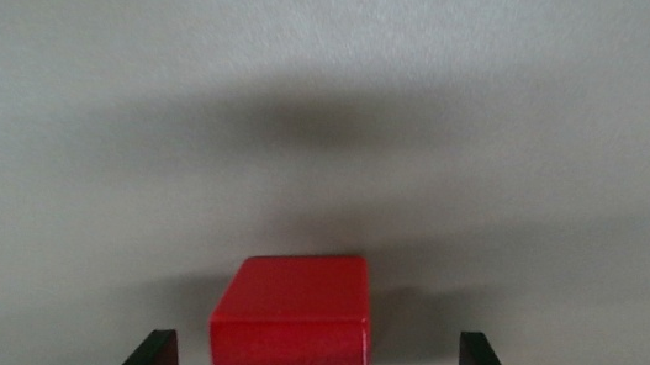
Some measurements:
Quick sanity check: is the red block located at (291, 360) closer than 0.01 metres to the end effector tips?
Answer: No
